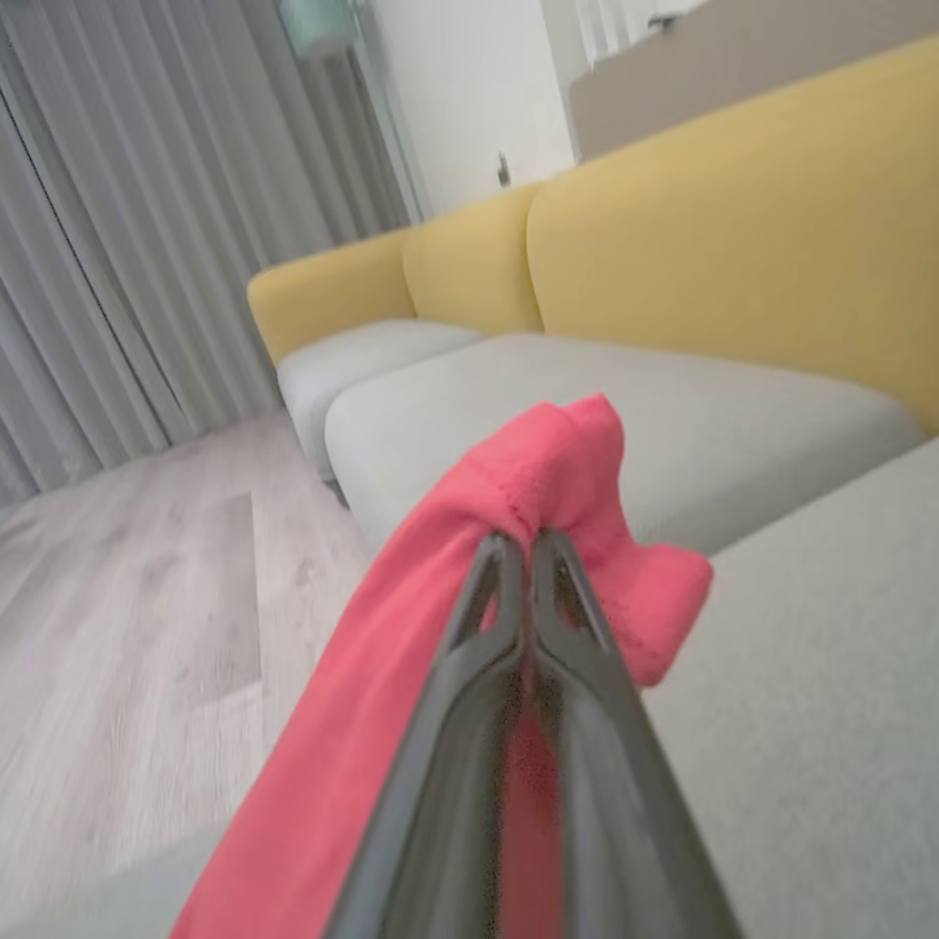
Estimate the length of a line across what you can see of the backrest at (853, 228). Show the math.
Physical size ≈ 43.9 cm
Endpoints: (803, 82), (918, 417)
Size in the image = √((918 − 803)² + (417 − 82)²) = 354 px
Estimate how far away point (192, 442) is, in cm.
322.4
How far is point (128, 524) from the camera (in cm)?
218.3
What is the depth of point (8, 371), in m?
2.891
